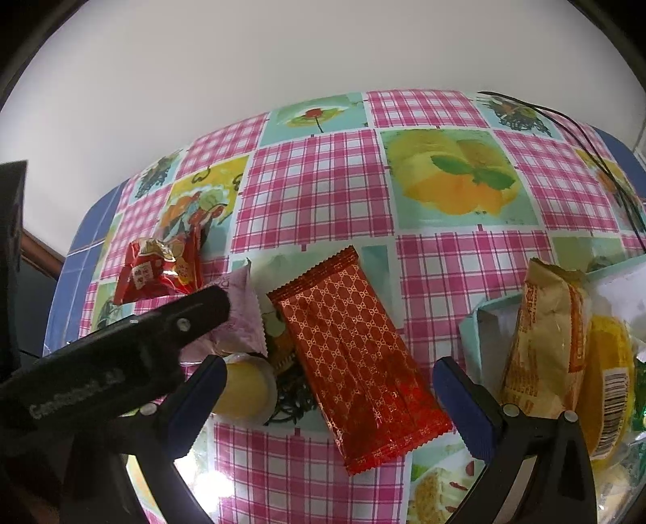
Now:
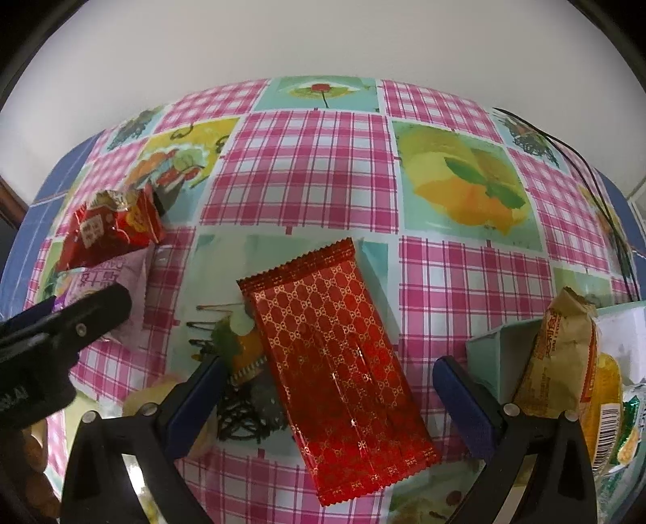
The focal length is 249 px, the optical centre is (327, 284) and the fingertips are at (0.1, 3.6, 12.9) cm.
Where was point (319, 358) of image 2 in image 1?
[336, 345]
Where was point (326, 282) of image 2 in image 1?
[335, 284]
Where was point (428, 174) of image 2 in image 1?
[417, 175]
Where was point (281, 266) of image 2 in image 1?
[299, 277]
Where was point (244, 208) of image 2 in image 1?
[265, 235]
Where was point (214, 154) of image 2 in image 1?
[233, 192]
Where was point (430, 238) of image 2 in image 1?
[423, 233]
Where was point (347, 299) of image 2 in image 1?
[353, 295]
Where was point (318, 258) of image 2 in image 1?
[328, 267]
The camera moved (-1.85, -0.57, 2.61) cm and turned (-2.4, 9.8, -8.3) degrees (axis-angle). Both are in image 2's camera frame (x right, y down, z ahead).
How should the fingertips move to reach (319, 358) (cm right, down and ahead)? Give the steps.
Same point in image 1: (336, 345)
Lens distortion: small
Corrected for the turn = (336, 345) rotated by (2.4, -9.8, 8.3) degrees = (285, 332)
Disparity in x = 285 - 319 = -34 px
Pixels from centre = 285 - 327 = -42 px
Depth = (focal length * move right - pixels from centre * move ahead) / disparity = (249 * (-1.85) - (-42) * 2.61) / (-34) = (-460.65 - (-109.62)) / (-34) = -351.03 / (-34) = 10.3 cm
Right of the camera = (x - centre x) * depth / focal length = (319 - 327) * 10.3 / 249 = -0.3 cm
Down from the camera = (y - centre y) * depth / focal length = (358 - 284) * 10.3 / 249 = 3.1 cm
Offset = (right, down, depth) - fingertips = (-0.3, 3.1, 10.3) - (0.1, 3.6, 12.9) = (-0.4, -0.5, -2.6) cm
Is that point where the fingertips would close? maybe
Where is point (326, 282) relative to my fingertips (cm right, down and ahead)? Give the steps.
Same point in image 1: (335, 284)
Lens distortion: small
Corrected for the turn = (335, 284) rotated by (2.4, -9.8, 8.3) degrees = (293, 272)
Disparity in x = 293 - 326 = -33 px
Pixels from centre = 293 - 327 = -34 px
Depth = (focal length * move right - pixels from centre * move ahead) / disparity = (249 * (-1.85) - (-34) * 2.61) / (-33) = (-460.65 - (-88.74)) / (-33) = -371.91 / (-33) = 11.3 cm
Right of the camera = (x - centre x) * depth / focal length = (326 - 327) * 11.3 / 249 = 0.0 cm
Down from the camera = (y - centre y) * depth / focal length = (282 - 284) * 11.3 / 249 = -0.1 cm
Offset = (right, down, depth) - fingertips = (0.0, -0.1, 11.3) - (0.1, 3.6, 12.9) = (-0.1, -3.7, -1.6) cm
Is that point where the fingertips would close? no
